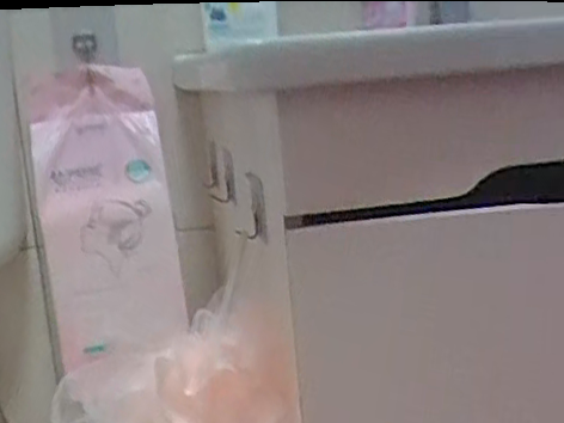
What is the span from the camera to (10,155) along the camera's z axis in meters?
0.913

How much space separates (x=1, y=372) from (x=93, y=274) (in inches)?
7.83

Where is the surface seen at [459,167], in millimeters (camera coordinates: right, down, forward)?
(146, -36, 620)

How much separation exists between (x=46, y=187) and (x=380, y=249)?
1.515ft

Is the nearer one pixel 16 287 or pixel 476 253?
pixel 476 253

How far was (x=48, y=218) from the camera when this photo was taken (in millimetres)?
870

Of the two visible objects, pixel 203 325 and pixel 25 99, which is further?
pixel 25 99

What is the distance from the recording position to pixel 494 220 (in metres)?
0.574

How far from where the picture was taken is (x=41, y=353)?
0.964m

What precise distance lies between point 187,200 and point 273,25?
275 millimetres

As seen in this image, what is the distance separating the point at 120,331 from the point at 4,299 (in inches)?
7.74

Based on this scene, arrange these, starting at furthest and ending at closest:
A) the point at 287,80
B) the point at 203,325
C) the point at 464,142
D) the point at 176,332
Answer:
the point at 203,325 > the point at 176,332 > the point at 287,80 > the point at 464,142

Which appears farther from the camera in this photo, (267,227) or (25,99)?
(25,99)

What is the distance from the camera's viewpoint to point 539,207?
21.95 inches

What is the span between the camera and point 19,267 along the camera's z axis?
37.14 inches

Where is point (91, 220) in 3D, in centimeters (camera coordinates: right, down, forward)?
(-22.4, 1.1, 87.1)

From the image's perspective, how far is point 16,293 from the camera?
0.948 metres

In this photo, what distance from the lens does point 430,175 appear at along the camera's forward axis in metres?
0.646

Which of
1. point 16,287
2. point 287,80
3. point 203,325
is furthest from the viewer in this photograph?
point 16,287

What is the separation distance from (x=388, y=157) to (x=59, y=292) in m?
0.442

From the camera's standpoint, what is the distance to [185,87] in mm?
928

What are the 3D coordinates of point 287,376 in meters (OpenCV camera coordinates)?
(0.004, 0.136, 0.613)

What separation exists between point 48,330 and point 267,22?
481 mm
